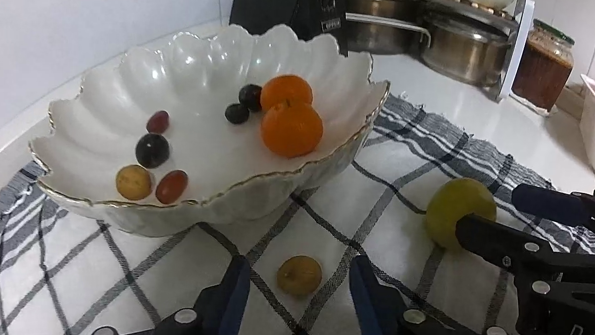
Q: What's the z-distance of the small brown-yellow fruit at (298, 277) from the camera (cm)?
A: 14.3 centimetres from the camera.
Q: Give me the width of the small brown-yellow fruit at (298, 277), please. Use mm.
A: Just about 23 millimetres.
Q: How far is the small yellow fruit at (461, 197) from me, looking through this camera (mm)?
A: 152 millimetres.
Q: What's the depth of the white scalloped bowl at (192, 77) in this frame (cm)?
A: Depth: 29.1 centimetres.
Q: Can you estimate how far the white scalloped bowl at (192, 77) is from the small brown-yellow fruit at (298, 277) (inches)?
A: Straight line: 10.1 inches.
